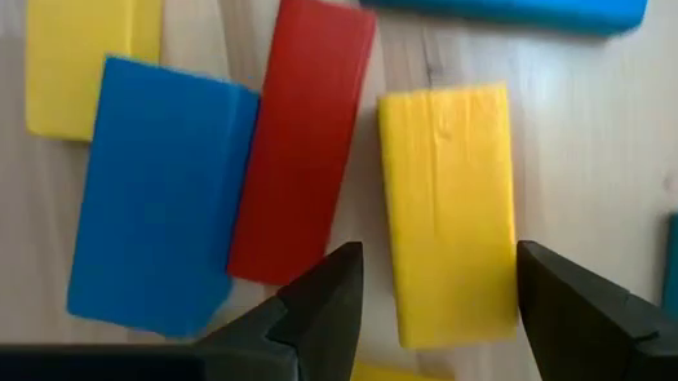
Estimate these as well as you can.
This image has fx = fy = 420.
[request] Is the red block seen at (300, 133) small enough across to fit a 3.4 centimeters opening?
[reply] Yes
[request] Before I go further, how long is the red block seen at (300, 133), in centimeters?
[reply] 7.3 centimeters
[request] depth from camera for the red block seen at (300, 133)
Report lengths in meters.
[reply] 0.106 meters
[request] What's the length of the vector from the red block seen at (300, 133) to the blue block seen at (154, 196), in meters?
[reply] 0.036 meters
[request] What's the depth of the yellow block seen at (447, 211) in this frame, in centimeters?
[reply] 9.6 centimeters
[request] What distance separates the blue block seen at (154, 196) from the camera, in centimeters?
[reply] 9.3 centimeters
